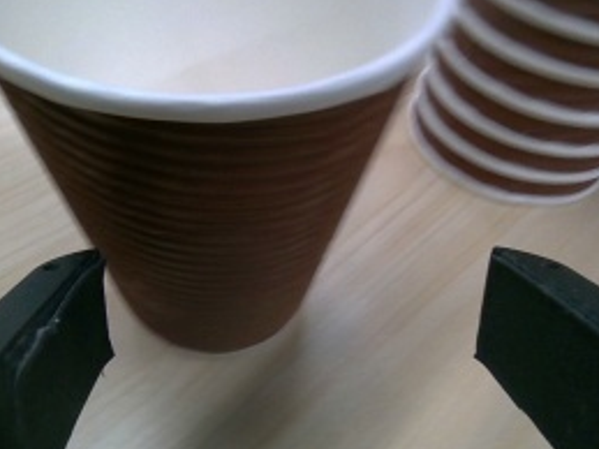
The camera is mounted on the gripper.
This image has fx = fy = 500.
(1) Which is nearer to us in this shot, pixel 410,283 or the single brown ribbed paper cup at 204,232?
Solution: The single brown ribbed paper cup at 204,232
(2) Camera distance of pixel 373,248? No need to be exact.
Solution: 190 mm
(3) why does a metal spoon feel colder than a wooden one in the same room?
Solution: metal conducts heat away from your hand faster than wood does.
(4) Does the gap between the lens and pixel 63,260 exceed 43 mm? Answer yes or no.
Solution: Yes
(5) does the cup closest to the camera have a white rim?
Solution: yes, its rim is white.
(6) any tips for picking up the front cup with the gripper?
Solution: squeeze gently so it doesn't crush
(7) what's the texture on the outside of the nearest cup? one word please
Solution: ribbed
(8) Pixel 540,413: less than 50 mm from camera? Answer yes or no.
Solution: No
